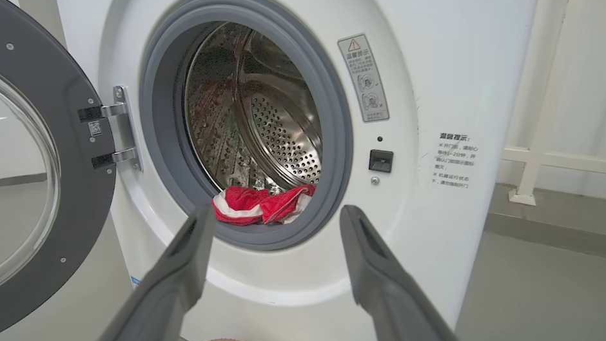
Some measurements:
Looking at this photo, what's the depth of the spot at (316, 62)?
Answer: Somewhere near 31.8cm.
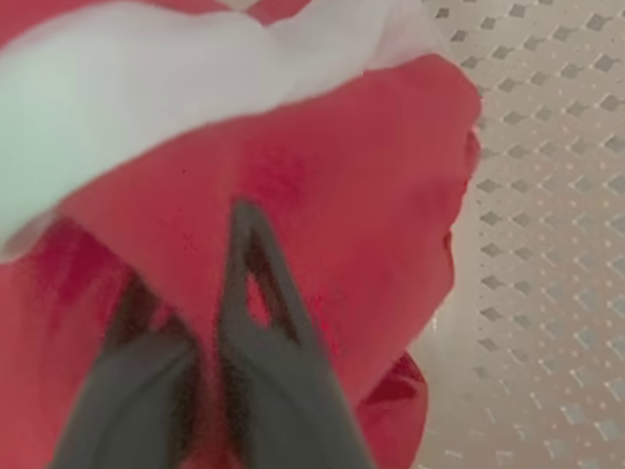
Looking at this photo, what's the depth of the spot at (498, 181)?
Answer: Somewhere near 26.7cm.
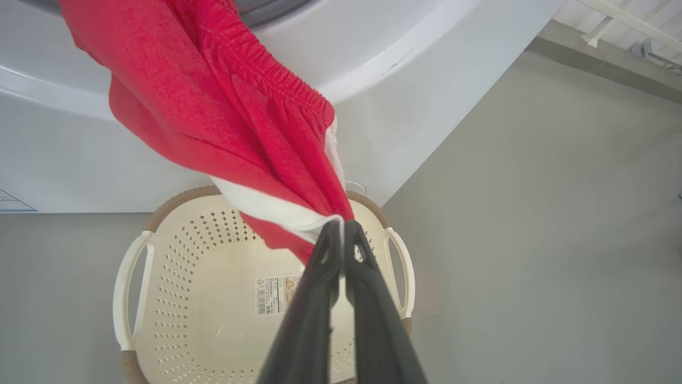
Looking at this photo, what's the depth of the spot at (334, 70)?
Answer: Somewhere near 23.6cm.
